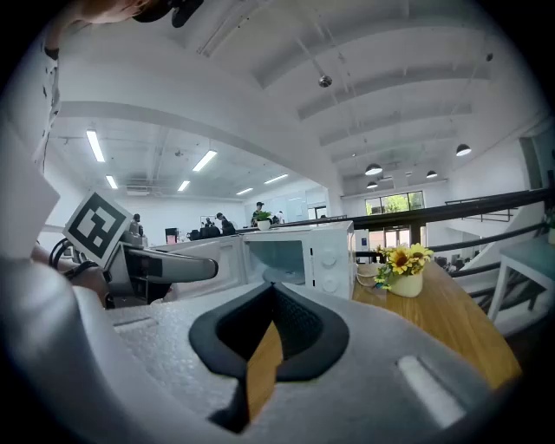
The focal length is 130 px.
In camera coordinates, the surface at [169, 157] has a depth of 10.3 ft.
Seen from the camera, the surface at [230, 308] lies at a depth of 0.2 ft.
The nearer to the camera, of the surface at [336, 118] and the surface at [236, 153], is the surface at [336, 118].
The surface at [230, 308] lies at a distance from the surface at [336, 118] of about 13.9 ft.
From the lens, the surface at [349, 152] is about 13.4 ft away.
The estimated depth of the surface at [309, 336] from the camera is 0.2 ft.
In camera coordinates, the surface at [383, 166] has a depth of 14.6 ft.
